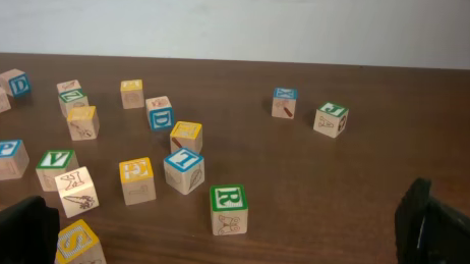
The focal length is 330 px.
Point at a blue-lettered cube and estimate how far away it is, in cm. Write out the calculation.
Location: (5, 157)
Endpoints: (4, 140), (8, 179)
Apparent size = sqrt((8 - 4)^2 + (179 - 140)^2) = 39 px
Actual size: about 4.2 cm
Depth = focal length * actual size / apparent size = 330 * 4.2 / 39 = 35.5 cm
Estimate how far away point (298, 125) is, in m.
0.442
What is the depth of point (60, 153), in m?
0.347
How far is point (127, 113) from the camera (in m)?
0.473
